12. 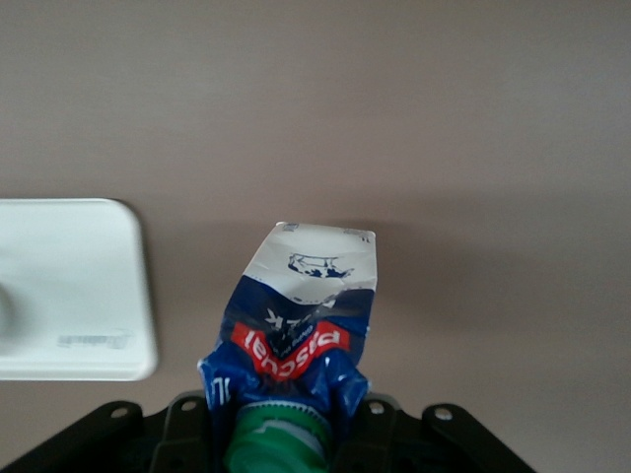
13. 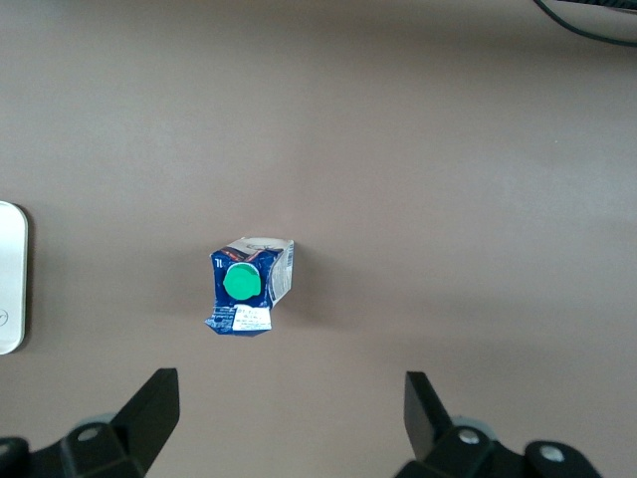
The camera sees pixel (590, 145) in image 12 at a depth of 14.7 in.
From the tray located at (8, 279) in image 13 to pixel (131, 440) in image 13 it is 22.6 in.
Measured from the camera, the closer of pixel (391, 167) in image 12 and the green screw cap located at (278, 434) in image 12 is the green screw cap located at (278, 434) in image 12.
